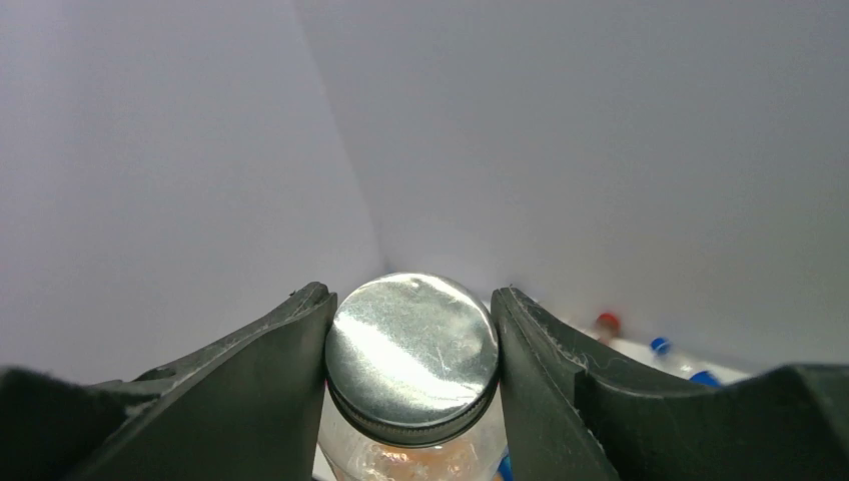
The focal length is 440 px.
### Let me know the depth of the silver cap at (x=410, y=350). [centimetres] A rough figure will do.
12cm.

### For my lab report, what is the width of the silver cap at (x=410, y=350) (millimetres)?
The silver cap at (x=410, y=350): about 46mm.

